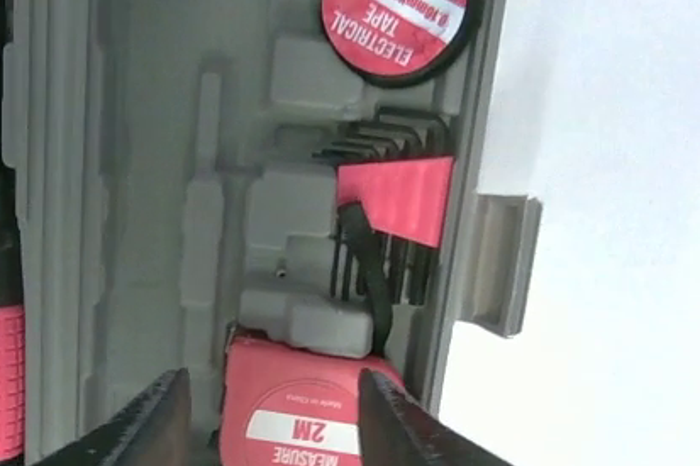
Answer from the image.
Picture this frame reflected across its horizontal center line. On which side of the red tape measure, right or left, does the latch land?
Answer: right
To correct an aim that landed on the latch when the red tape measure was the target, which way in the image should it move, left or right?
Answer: left
